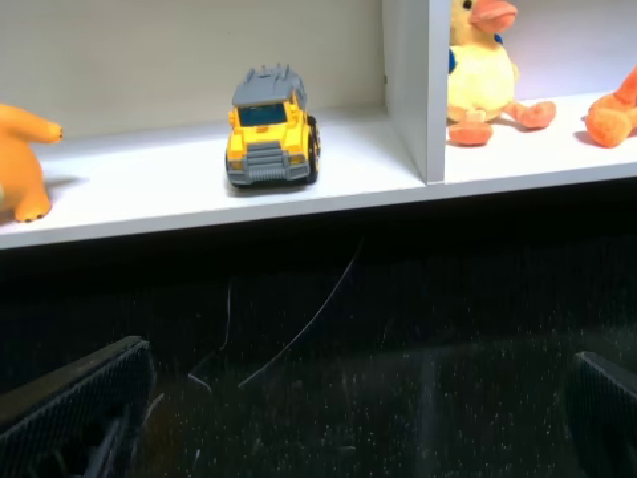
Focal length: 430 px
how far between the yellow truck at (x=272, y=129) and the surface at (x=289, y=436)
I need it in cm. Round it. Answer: 19 cm
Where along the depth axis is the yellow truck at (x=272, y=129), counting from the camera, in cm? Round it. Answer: 29 cm
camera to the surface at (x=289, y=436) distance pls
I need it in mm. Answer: 249 mm
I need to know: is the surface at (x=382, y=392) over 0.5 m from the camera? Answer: no
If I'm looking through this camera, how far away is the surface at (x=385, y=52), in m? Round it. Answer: 0.40 m
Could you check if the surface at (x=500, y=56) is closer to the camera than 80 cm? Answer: yes
